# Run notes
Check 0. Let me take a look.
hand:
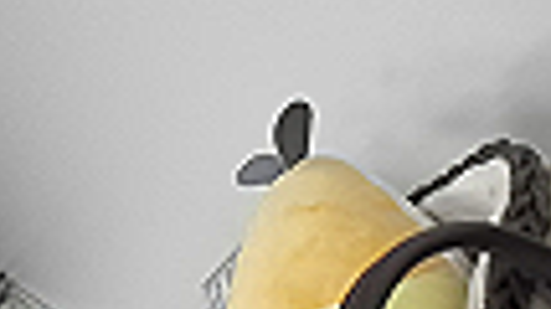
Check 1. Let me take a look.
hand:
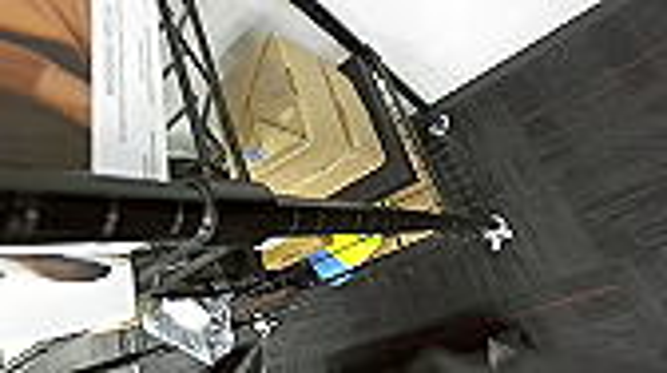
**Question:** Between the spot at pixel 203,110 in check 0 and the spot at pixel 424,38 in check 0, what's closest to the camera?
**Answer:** the spot at pixel 424,38 in check 0

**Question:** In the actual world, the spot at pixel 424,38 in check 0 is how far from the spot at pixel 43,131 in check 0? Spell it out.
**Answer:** fifty-nine centimetres

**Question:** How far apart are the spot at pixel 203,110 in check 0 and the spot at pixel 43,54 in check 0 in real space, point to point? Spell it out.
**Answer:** twenty-four centimetres

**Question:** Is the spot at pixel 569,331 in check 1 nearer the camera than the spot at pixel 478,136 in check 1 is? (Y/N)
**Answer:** Y

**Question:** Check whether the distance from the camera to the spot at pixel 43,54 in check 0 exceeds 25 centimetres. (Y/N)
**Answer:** Y

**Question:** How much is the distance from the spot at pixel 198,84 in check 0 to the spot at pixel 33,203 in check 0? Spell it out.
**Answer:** sixty-three centimetres

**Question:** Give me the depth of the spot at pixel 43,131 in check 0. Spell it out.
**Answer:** sixty-eight centimetres

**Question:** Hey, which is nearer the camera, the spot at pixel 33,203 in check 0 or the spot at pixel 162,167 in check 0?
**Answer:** the spot at pixel 162,167 in check 0

